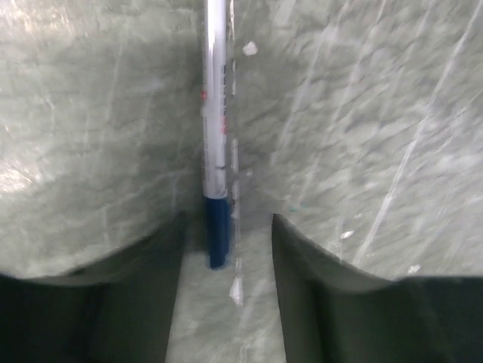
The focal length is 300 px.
Please estimate the fingertips' distance from the marker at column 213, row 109. Measure in centimetres. Answer: 5.4
